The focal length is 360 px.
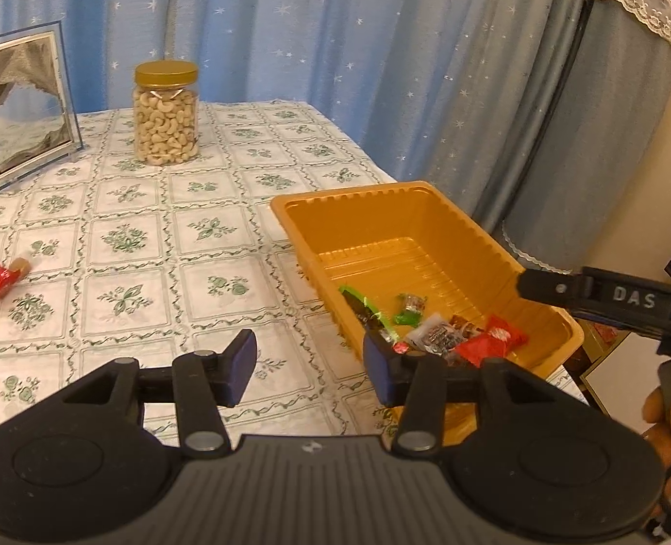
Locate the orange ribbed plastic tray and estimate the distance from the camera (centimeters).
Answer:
(461,233), 38.9 centimeters

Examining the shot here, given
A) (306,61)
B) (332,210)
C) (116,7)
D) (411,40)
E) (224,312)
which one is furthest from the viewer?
(411,40)

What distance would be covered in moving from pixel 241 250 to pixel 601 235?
1528mm

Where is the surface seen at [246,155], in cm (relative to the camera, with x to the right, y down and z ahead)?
(-13.4, -17.7, 51.7)

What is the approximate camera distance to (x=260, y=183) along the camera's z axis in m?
0.47

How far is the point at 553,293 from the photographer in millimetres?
183

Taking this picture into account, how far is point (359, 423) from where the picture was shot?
10.21 inches

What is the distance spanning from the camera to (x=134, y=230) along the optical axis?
35.1cm

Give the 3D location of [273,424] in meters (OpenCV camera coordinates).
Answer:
(-0.043, 0.111, 0.245)

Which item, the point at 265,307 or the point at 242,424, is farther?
the point at 265,307

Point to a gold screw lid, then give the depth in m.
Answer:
(167, 74), 0.381 m

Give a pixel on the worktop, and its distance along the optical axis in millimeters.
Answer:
(136, 243), 340 millimeters

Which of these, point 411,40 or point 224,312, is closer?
point 224,312

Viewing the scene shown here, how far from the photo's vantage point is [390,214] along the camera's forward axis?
0.42 meters

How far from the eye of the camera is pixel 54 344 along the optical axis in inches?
9.19

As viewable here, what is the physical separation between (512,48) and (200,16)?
3.143 feet

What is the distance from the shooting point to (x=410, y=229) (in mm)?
441

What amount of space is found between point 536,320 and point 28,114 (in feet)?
2.22

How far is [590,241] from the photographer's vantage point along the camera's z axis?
1120mm

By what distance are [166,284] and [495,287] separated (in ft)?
1.08
